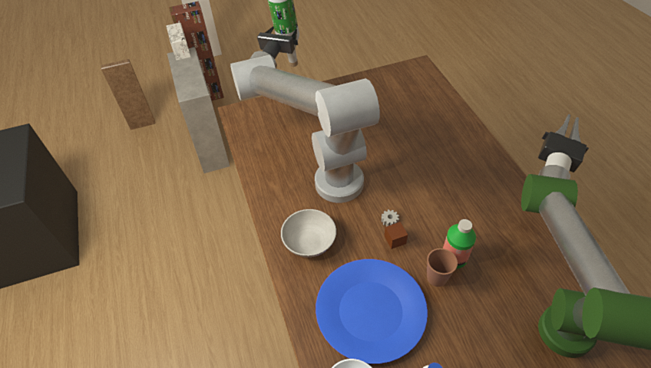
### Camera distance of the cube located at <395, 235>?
About 1.21 metres.

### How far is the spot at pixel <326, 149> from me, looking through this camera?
About 1.20 metres.

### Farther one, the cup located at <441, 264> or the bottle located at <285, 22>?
The bottle.

